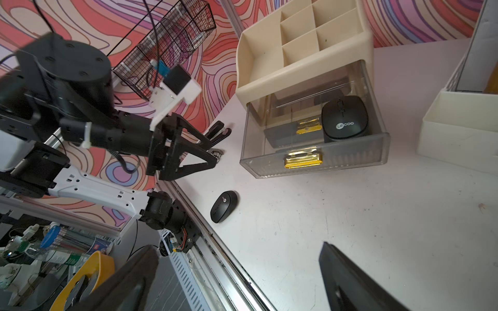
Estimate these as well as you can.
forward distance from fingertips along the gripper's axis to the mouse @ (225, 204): 32 centimetres
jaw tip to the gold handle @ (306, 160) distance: 18 centimetres
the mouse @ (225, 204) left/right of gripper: left
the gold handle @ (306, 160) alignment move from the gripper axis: right: 9 centimetres, then down: 3 centimetres
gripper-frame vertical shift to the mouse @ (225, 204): down: 25 centimetres
